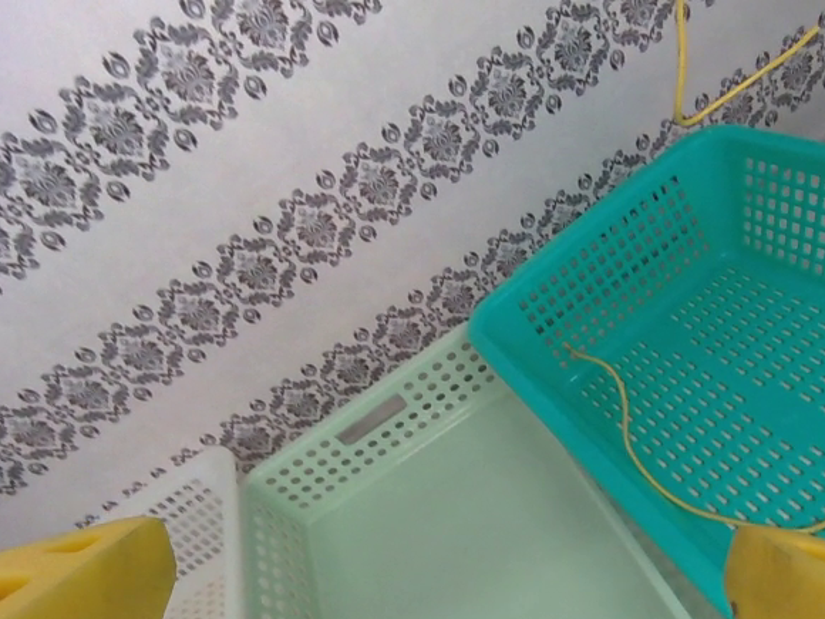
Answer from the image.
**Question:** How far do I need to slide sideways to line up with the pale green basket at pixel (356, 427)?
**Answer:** 7.9 cm to the left.

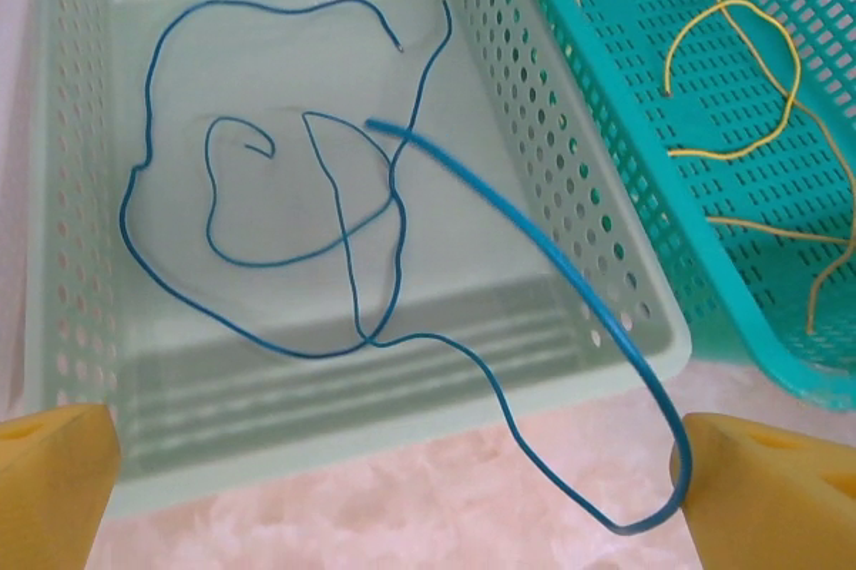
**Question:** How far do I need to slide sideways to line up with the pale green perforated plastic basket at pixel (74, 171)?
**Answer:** 15.2 cm to the left.

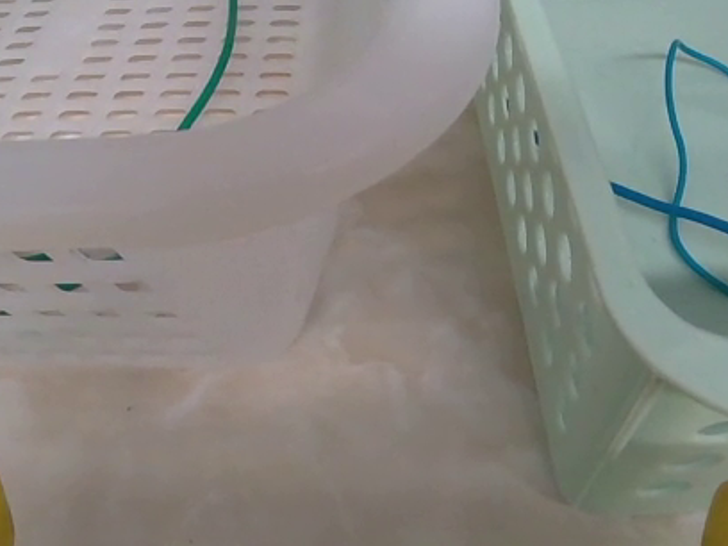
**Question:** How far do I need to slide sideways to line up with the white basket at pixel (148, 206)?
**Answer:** 2.5 cm to the left.

